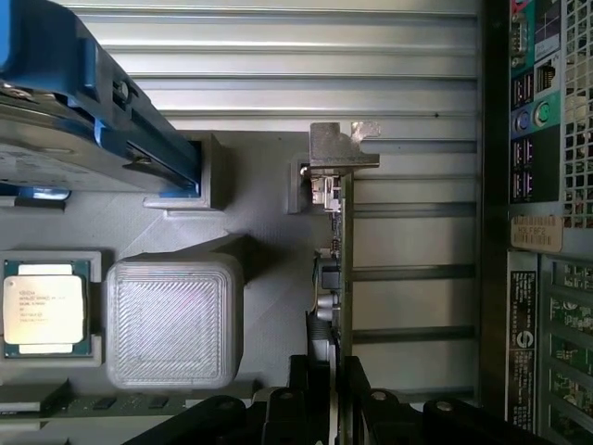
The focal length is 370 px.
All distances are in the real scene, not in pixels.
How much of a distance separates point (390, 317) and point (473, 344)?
0.055 m

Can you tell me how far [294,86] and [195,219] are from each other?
0.332 feet

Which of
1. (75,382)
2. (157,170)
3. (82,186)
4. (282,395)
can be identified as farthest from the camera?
(75,382)

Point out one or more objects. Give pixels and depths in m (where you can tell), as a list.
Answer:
- silver bracket (334,152): 0.099 m
- gpu (345,269)
- silver hard drive (55,121): 0.083 m
- square silver chip (44,306): 0.198 m
- ribbed grey block (171,319): 0.078 m
- fixture (269,212): 0.219 m

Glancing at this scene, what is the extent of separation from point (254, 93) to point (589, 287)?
215 mm

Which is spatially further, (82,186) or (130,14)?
(130,14)

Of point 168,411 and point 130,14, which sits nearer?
point 168,411

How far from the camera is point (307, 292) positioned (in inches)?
8.70

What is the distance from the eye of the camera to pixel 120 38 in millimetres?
219

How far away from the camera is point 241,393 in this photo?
0.207m

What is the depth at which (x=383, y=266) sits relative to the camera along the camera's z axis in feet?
0.753

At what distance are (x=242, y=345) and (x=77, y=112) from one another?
0.066 metres

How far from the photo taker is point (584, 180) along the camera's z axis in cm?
16.0

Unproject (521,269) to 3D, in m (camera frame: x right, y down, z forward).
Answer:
(0.132, 0.025, 0.212)

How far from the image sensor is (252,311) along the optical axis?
219 mm

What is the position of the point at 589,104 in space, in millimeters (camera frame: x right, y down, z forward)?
(128, -53, 157)

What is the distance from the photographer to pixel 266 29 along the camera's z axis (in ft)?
0.733

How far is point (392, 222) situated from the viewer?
0.229 m
